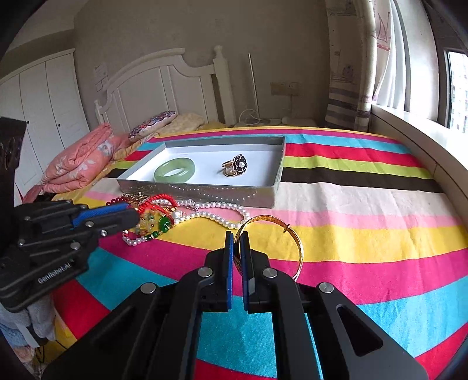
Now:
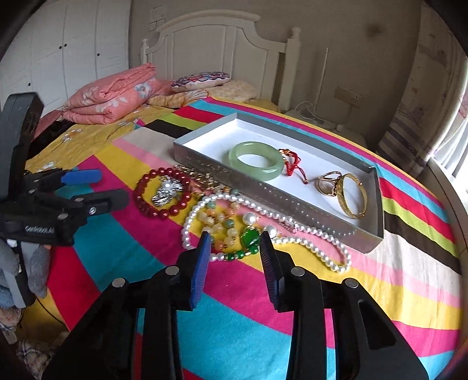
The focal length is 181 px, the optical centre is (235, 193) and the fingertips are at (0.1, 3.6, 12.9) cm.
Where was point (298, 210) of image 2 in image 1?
[201, 194]
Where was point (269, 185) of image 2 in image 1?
[182, 184]
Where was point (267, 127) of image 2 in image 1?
[190, 145]
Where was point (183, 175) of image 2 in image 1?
[125, 199]
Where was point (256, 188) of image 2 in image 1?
[171, 189]
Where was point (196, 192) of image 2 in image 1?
[133, 206]
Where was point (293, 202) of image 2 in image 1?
[198, 190]
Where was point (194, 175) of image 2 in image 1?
[131, 197]
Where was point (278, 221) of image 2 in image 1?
[185, 206]
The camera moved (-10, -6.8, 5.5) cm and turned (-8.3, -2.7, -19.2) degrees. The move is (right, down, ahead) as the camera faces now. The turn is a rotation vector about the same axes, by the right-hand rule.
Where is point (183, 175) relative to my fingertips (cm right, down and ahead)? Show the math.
Same point in image 1: (125, 199)
Lens distortion: too large to triangulate
Depth ≈ 22.3 cm
Right of the camera ≈ -6.6 cm
Down from the camera ≈ -2.2 cm
From the fingertips = (right, down, depth) − fingertips = (-6.6, -2.2, 22.3) − (0.1, 3.6, 12.9) = (-6.7, -5.8, 9.4) cm
Between the fingers? no
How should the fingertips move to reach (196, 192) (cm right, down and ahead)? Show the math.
Same point in image 1: (133, 206)
Lens distortion: too large to triangulate
Depth ≈ 20.4 cm
Right of the camera = (x − centre x) × depth / focal length = (196 − 235) × 20.4 / 181 = -4.4 cm
Down from the camera = (y − centre y) × depth / focal length = (192 − 193) × 20.4 / 181 = -0.1 cm
From the fingertips = (right, down, depth) − fingertips = (-4.4, -0.1, 20.4) − (0.1, 3.6, 12.9) = (-4.5, -3.7, 7.5) cm
Between the fingers? no
